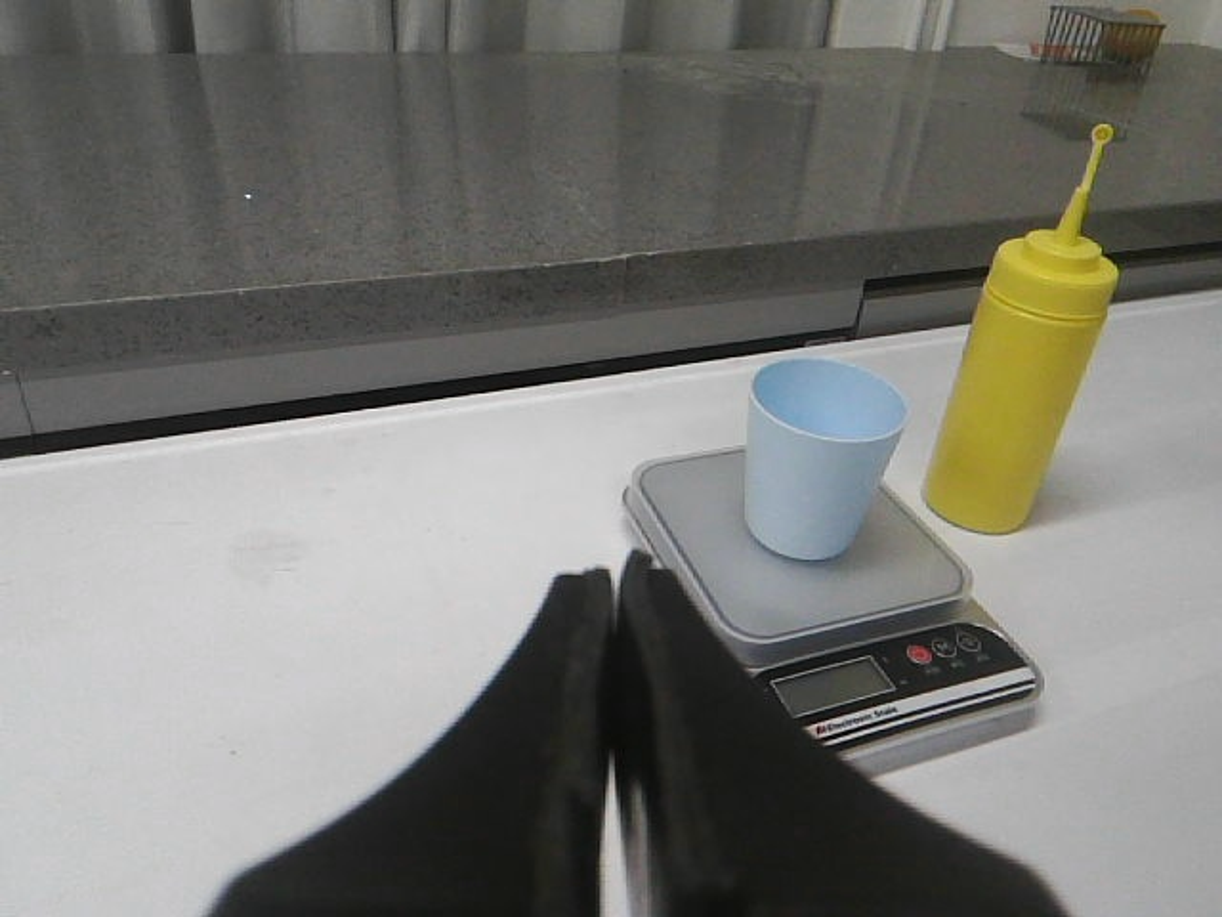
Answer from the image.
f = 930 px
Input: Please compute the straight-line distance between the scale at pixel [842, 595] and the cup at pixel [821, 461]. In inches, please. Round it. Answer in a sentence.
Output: It comes to 3 in.
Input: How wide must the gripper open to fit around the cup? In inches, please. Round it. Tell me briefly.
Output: Roughly 3 in.
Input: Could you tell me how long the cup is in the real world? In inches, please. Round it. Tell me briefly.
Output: About 4 in, I think.
